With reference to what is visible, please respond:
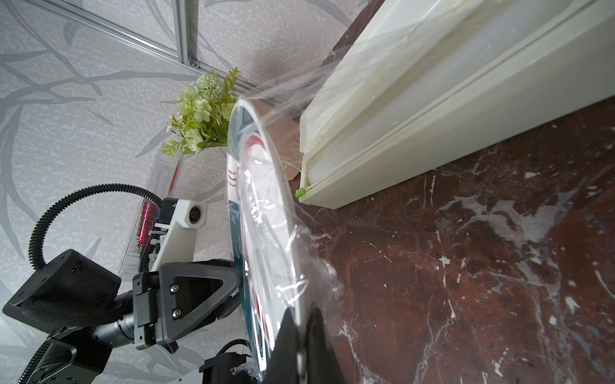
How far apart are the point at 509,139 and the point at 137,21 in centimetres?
89.8

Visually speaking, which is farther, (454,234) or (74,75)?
(74,75)

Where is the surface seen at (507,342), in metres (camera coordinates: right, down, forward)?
(0.157, 0.105, 0.163)

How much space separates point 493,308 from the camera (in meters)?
0.174

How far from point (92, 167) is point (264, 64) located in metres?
0.588

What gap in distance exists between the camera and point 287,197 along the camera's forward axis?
0.097m

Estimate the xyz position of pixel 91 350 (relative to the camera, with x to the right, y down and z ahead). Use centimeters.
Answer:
(-23.0, 16.1, 23.6)

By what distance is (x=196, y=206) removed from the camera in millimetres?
270

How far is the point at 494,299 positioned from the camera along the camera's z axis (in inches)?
6.88

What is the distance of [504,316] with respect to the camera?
16.7cm

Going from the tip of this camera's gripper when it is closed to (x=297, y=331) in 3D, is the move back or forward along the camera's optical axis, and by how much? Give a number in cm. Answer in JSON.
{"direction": "back", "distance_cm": 1.9}

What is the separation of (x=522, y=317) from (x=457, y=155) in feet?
0.443

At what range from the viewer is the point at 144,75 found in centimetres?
69.7

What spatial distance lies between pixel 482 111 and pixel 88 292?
0.389 m

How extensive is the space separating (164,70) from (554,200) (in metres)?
0.938

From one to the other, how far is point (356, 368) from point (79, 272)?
335 millimetres

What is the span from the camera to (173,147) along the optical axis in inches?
20.53

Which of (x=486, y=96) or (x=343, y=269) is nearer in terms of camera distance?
(x=486, y=96)

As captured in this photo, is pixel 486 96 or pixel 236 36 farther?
pixel 236 36

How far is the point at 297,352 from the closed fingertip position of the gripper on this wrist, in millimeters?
26

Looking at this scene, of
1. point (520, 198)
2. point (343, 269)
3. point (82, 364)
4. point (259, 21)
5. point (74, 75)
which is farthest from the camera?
point (74, 75)

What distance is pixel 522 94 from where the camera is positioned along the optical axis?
144 millimetres

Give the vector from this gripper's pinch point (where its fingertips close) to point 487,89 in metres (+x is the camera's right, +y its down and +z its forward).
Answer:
(0.126, -0.116, 0.051)

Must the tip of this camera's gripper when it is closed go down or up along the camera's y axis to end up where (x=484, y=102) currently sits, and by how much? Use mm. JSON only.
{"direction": "up", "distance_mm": 112}

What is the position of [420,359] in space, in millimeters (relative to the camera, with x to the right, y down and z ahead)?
(120, 155, 215)

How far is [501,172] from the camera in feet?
0.618

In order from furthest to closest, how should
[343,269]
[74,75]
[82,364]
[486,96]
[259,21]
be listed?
[74,75] → [259,21] → [343,269] → [82,364] → [486,96]
